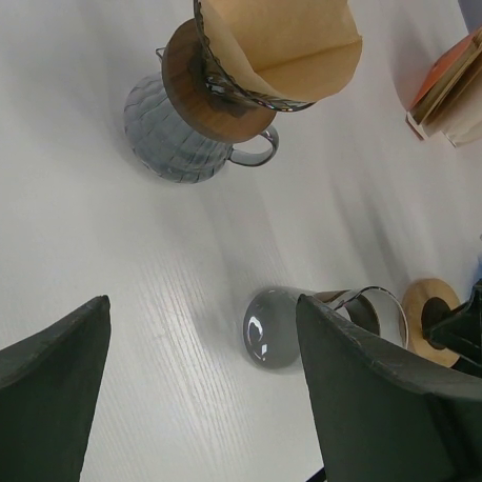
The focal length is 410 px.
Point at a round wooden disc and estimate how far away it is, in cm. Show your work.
Pixel: (226, 121)
Endpoints: (167, 46), (250, 139)
Apparent span = sqrt((250 - 167)^2 + (139 - 46)^2) = 125 px
True span: about 9.1 cm
Distance = focal length * true span / apparent span = 410 * 9.1 / 125 = 29.8 cm
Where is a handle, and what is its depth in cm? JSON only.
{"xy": [242, 158], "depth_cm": 40.9}
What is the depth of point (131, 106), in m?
0.370
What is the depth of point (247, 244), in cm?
43.1
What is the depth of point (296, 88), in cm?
26.9
